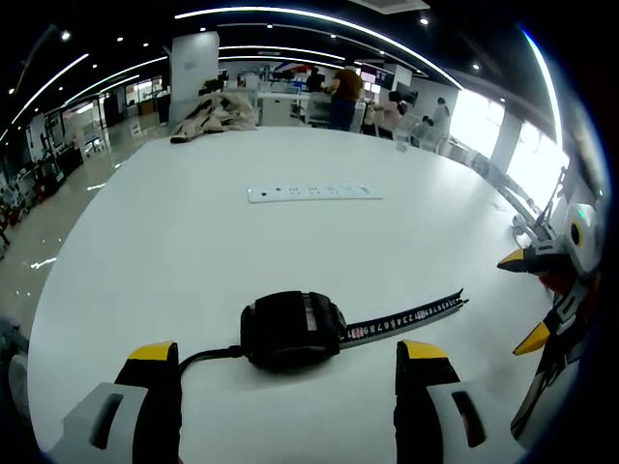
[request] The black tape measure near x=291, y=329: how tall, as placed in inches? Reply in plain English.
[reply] Its top is 3.3 in up.
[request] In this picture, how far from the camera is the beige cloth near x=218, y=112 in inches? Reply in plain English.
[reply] About 28.1 in from the camera.
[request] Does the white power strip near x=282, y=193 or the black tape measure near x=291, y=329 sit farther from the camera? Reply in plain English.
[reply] I'd go with the white power strip.
